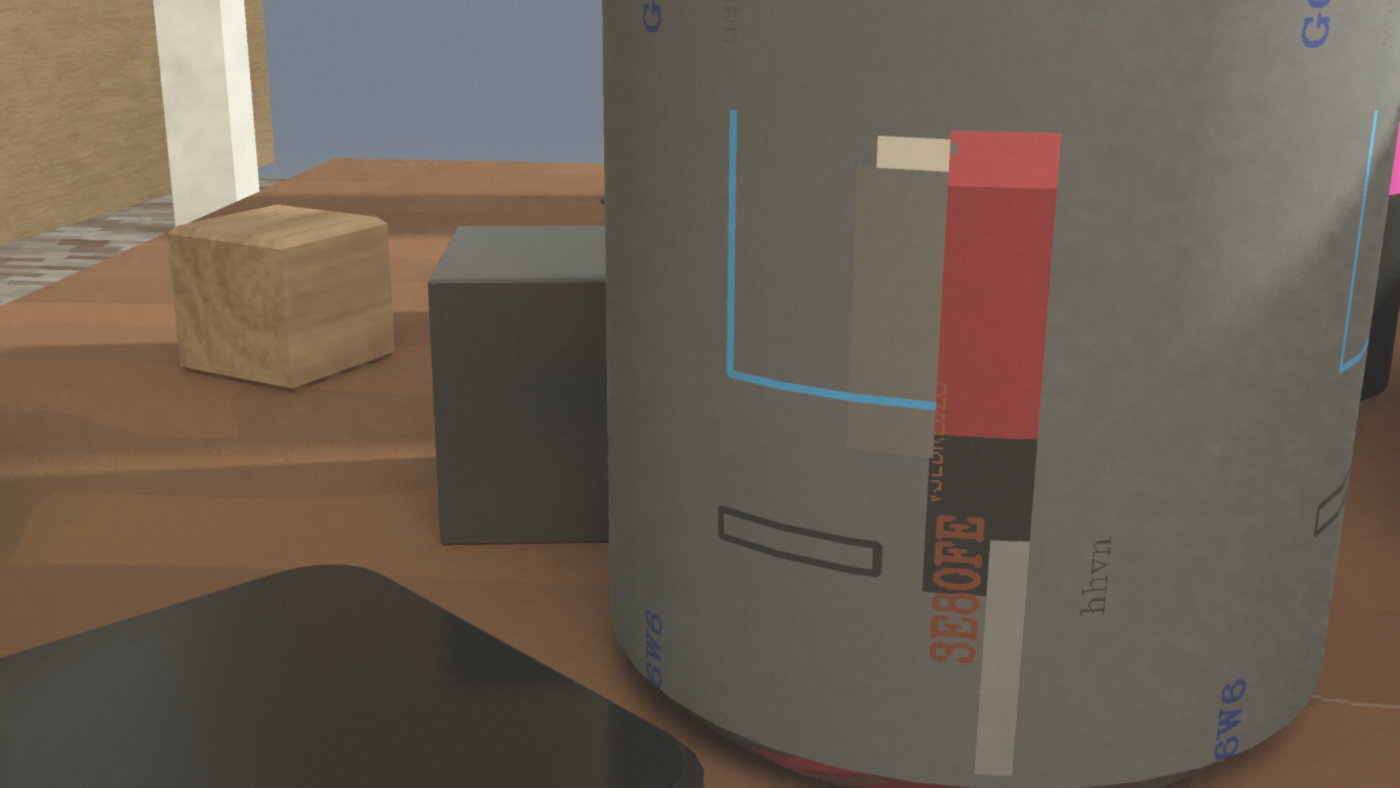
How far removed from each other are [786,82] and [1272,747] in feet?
0.30

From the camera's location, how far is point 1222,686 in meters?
0.15

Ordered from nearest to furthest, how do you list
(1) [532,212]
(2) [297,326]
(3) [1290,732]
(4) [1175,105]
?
(4) [1175,105], (3) [1290,732], (2) [297,326], (1) [532,212]

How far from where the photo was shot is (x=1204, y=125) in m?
0.13

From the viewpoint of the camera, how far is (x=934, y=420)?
0.14m

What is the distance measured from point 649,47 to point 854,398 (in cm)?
4.0

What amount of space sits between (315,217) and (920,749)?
0.649 feet

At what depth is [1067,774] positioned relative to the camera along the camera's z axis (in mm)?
147

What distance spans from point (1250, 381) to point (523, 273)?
106 millimetres

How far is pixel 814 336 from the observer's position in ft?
0.46

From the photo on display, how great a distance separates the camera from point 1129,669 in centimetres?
14.5

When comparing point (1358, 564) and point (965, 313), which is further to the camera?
point (1358, 564)

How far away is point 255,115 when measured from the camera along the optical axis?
194.46 inches

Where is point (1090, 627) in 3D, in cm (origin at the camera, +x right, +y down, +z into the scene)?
(3.7, 2.2, 14.2)

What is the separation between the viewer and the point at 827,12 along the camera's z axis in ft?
0.43

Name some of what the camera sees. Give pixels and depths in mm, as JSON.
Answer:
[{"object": "cube", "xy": [282, 295], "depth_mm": 283}]

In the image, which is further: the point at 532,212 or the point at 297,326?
the point at 532,212

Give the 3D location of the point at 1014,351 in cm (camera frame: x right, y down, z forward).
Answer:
(2.8, -0.4, 13.4)
